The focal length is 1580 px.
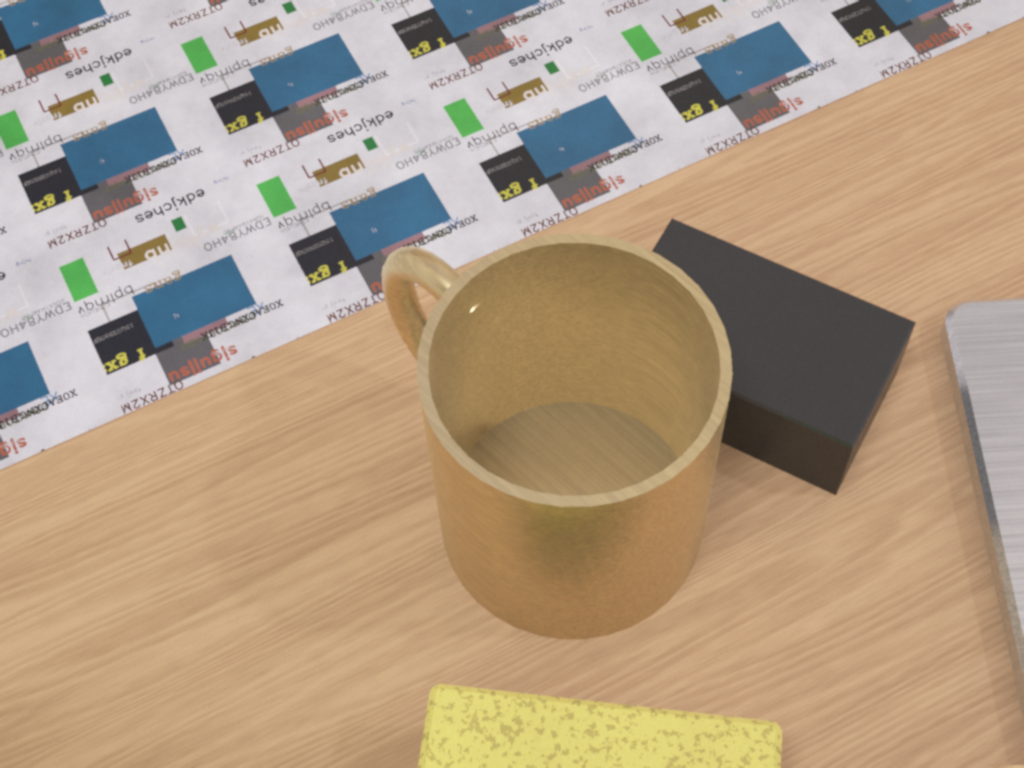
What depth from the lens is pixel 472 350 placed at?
1.481ft

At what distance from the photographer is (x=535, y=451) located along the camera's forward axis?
19.55 inches

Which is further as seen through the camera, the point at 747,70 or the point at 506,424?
the point at 747,70

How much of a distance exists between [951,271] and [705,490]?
15.4 cm

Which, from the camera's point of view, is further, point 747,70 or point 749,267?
point 747,70

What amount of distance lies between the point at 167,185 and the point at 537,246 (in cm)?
96.2

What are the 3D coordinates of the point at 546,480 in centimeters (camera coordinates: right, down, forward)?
(1.1, 3.0, 49.2)

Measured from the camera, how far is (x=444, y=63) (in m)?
1.39

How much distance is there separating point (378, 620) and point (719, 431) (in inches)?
5.17

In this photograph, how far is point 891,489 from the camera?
0.49 m

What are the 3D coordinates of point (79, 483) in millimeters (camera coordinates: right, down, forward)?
(-137, 32, 500)

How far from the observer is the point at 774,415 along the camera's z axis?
46.9 cm

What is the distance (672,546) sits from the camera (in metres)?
0.43

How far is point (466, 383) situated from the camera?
46.2cm

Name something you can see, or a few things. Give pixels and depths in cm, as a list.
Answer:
- mug (566,416): 50.2 cm

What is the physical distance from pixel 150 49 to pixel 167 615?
3.352 ft

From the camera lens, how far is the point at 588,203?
4.299 feet

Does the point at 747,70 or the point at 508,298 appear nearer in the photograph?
the point at 508,298
